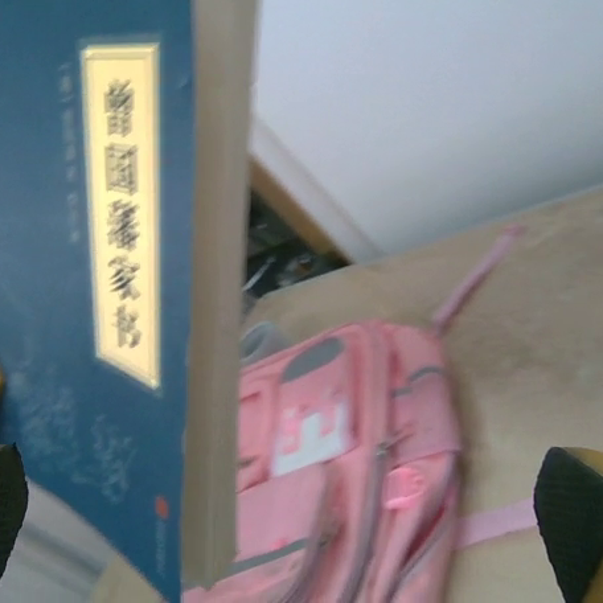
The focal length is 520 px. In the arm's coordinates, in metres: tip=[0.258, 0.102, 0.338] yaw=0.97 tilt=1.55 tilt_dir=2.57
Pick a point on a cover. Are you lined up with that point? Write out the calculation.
Cover: pixel (61, 81)
Where the gripper would land if lowered straight down: below the picture
Offset right in the picture ≈ -0.007 m
Offset up in the picture ≈ 0.079 m
Picture right, in the arm's axes = (cos(yaw), sin(yaw)) = (cos(0.97), sin(0.97)) = (0.565, 0.825)
Picture up, in the arm's axes = (-sin(yaw), cos(yaw)) = (-0.825, 0.565)
Move = offset right × picture right + offset up × picture up = -0.007 × (0.565, 0.825) + 0.079 × (-0.825, 0.565) = (-0.069, 0.039) m
Target = tip + move = (0.258, 0.102) + (-0.069, 0.039) = (0.189, 0.141) m
Distance to move = √((-0.069)² + 0.039²) = 0.079 m
Lined up (within 0.02 m)? 0.079 ≥ 0.02, so no
